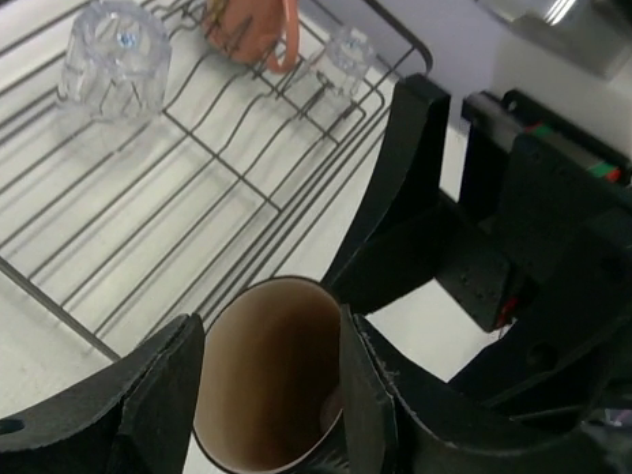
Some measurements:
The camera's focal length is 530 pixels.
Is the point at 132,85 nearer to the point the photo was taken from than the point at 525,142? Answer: no
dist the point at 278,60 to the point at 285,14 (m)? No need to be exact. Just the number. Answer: 0.04
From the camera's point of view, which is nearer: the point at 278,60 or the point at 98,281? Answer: point at 98,281
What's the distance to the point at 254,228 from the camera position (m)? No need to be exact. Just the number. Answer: 0.49
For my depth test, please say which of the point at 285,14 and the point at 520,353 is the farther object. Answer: point at 285,14
